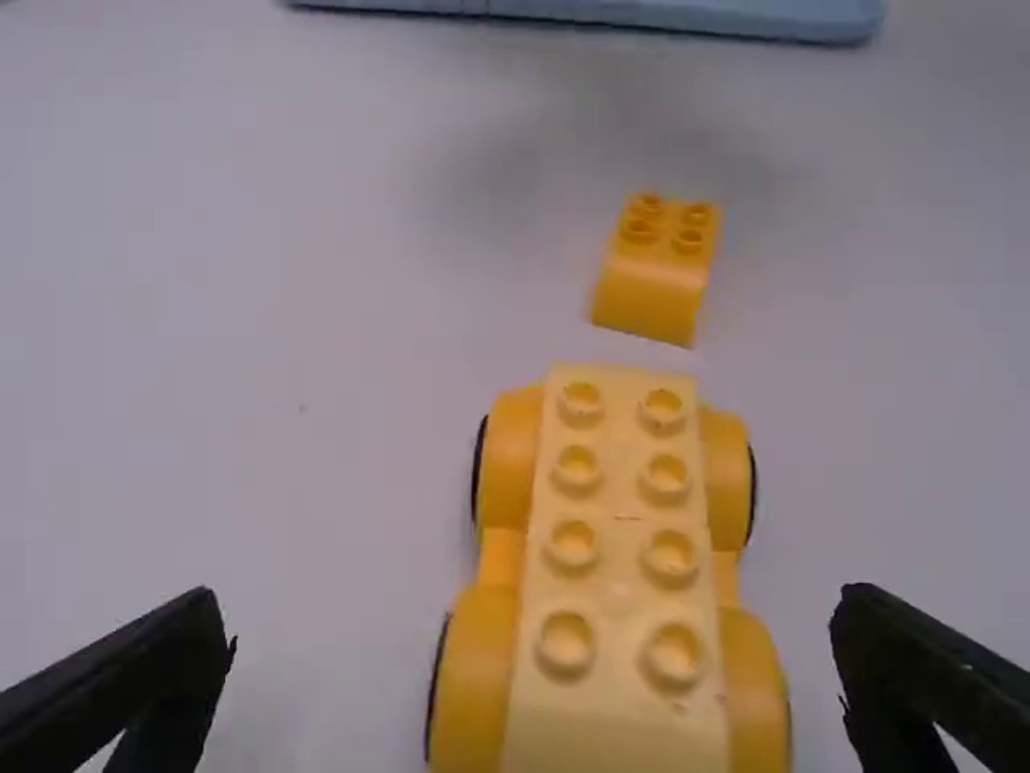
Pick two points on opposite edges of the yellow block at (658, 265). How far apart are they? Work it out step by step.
Real size ≈ 3.1 cm
Endpoints: (607, 253), (707, 277)
Size in the image = √((707 - 607)² + (277 - 253)²) = 103 px
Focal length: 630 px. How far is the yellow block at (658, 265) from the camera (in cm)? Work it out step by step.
Depth = focal length × real size / size in the image = 630 × 3.1 / 103 = 19.0 cm
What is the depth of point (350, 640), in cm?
13.5
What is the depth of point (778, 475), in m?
0.166
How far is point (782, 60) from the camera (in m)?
0.357
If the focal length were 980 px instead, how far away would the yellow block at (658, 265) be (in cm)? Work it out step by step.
Depth = focal length × real size / size in the image = 980 × 3.1 / 103 = 29.5 cm
